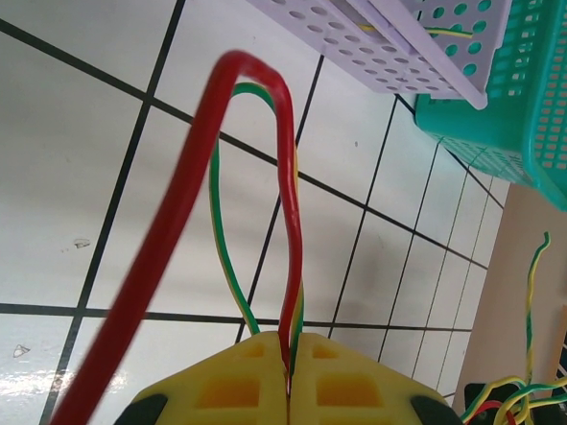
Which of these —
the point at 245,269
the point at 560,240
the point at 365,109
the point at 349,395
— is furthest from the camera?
the point at 560,240

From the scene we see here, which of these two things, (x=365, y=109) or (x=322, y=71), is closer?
(x=322, y=71)

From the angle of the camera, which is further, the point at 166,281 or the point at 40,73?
the point at 166,281

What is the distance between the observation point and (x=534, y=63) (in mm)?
252

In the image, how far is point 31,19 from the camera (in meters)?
0.14

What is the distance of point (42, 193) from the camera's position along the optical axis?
0.488 feet

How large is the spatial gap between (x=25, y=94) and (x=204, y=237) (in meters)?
0.10

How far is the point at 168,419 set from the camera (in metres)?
0.06

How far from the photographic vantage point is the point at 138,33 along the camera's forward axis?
0.16 meters

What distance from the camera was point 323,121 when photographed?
0.26 meters

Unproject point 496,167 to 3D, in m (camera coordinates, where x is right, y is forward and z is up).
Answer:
(0.207, 0.366, 0.044)

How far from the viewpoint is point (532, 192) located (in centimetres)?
63.0

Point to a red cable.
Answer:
(283, 106)

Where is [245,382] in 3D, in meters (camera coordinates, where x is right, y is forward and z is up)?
(-0.007, 0.071, -0.032)

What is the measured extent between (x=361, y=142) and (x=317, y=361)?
242 mm

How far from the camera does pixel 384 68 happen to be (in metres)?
0.24

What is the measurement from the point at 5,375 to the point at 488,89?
1.098 feet

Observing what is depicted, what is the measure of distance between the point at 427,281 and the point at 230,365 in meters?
0.40
